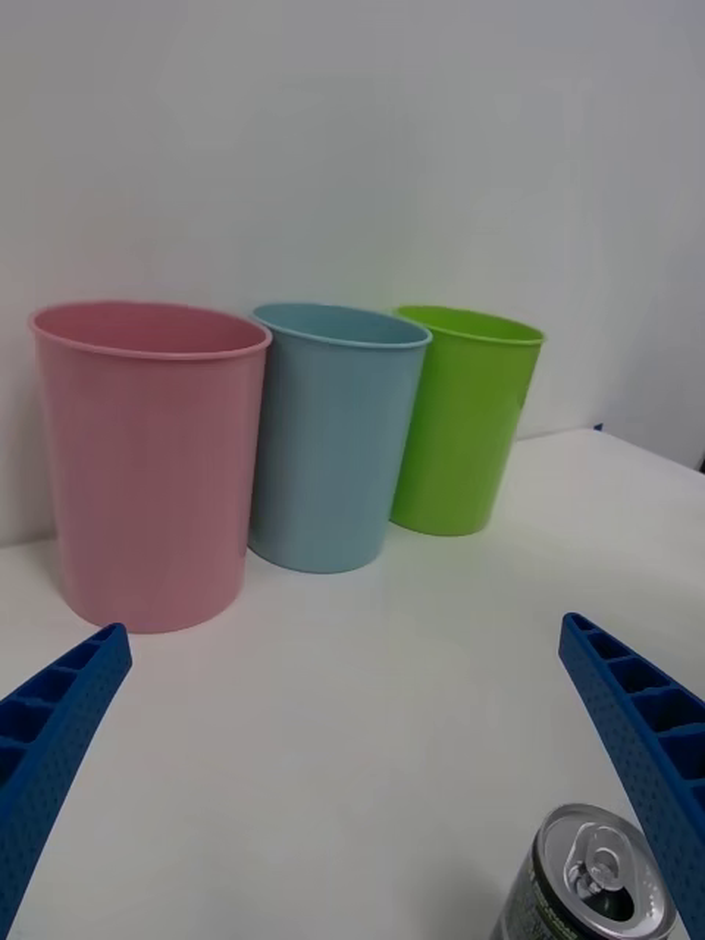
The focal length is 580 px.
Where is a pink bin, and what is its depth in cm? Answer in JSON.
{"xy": [147, 454], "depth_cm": 38.3}
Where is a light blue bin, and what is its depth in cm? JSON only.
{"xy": [329, 434], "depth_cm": 49.0}
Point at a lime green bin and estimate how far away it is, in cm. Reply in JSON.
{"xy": [460, 417], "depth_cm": 58.4}
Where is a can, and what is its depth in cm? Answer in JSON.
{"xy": [588, 877], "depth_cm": 22.2}
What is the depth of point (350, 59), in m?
0.519
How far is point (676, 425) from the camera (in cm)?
131.5
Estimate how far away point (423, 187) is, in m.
0.622
